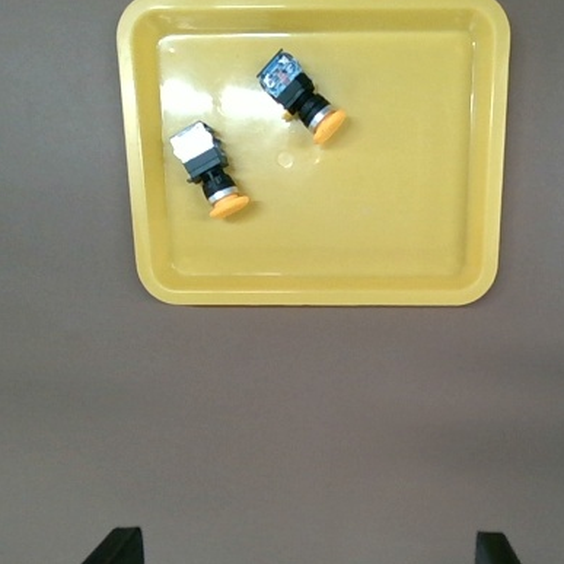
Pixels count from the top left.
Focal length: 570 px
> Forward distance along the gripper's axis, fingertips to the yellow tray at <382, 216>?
0.389 meters
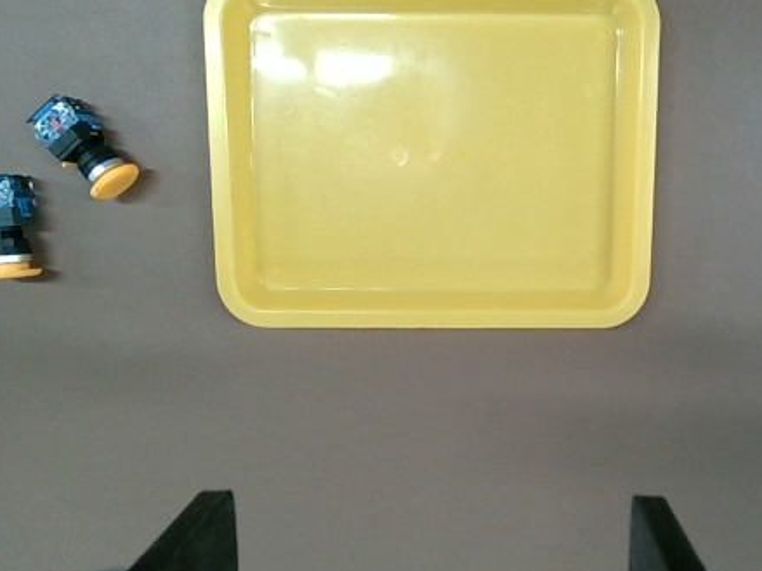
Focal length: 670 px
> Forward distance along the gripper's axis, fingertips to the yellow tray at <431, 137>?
0.381 meters
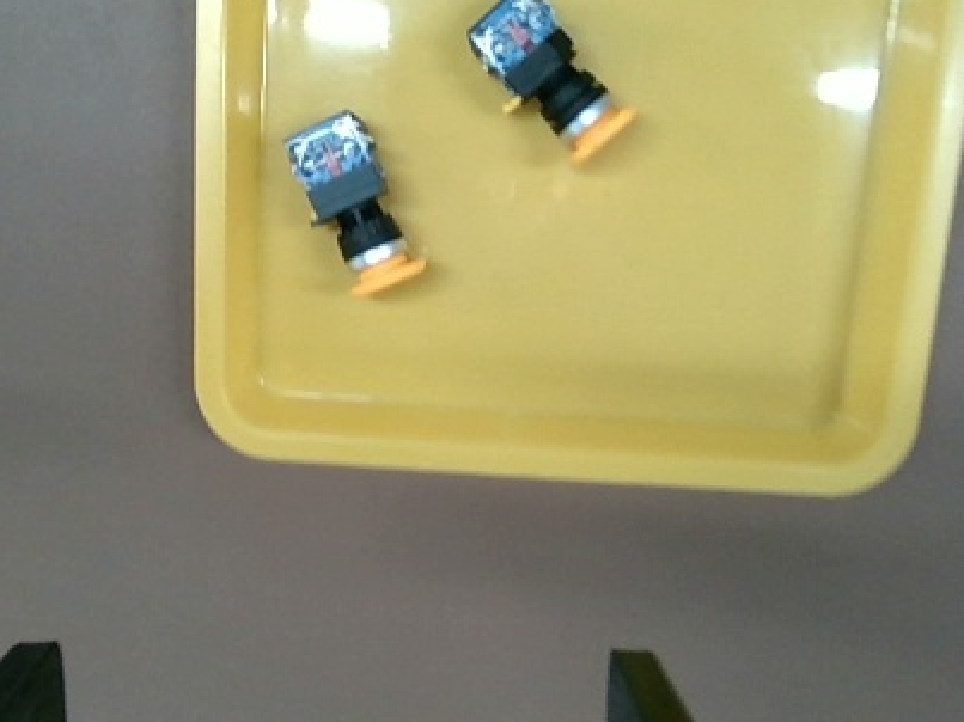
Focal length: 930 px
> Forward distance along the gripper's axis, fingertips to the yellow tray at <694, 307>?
0.298 meters
